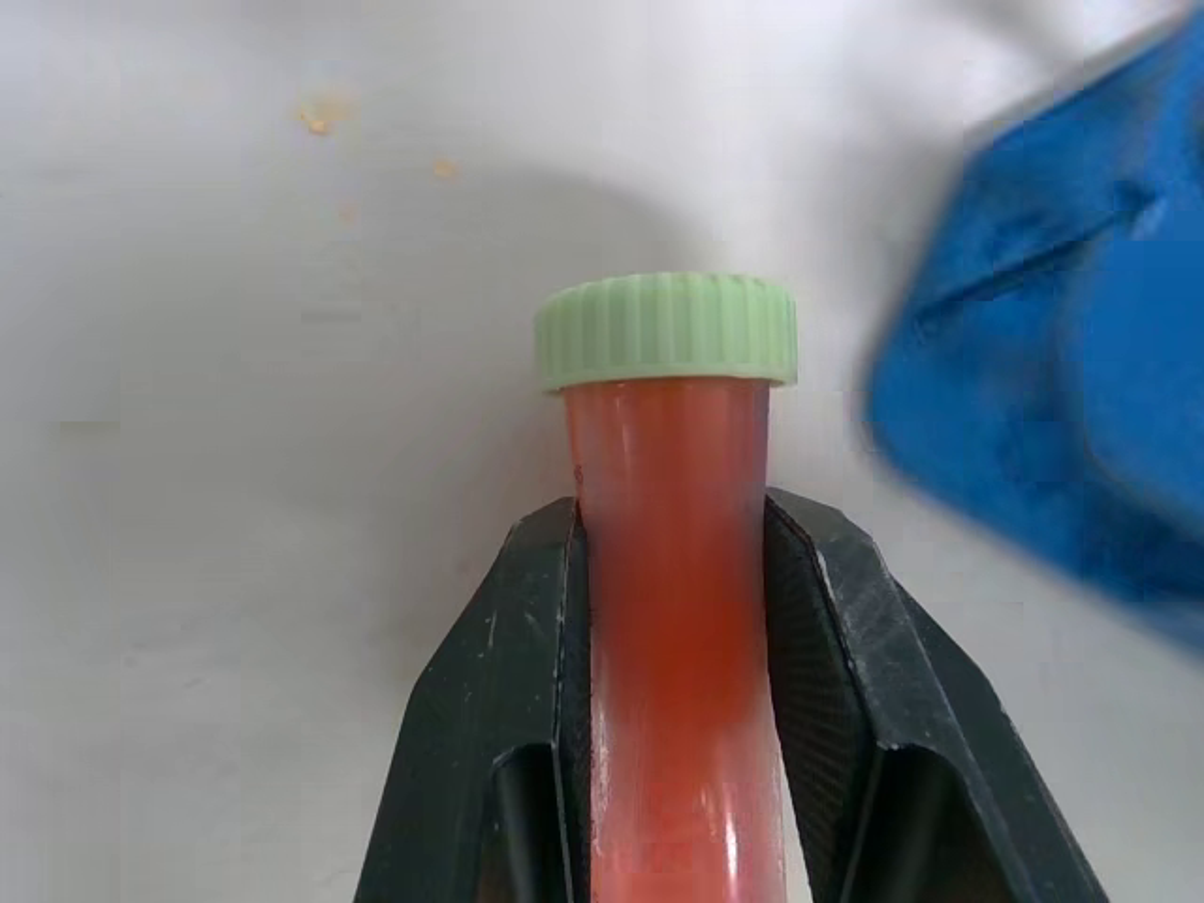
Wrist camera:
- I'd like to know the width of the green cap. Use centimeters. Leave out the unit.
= 1.1
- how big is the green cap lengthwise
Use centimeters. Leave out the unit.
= 3.1
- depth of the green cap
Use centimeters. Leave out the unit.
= 8.1
